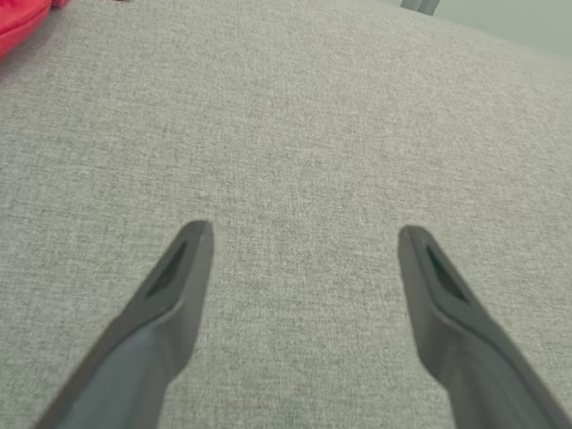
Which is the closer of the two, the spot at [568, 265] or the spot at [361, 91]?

The spot at [568, 265]

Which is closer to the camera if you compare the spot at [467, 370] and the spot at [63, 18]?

The spot at [467, 370]

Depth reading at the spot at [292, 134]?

~22.1 centimetres

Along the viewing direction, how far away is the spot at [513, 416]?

~6.3 centimetres

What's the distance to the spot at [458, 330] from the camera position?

~7.5 centimetres

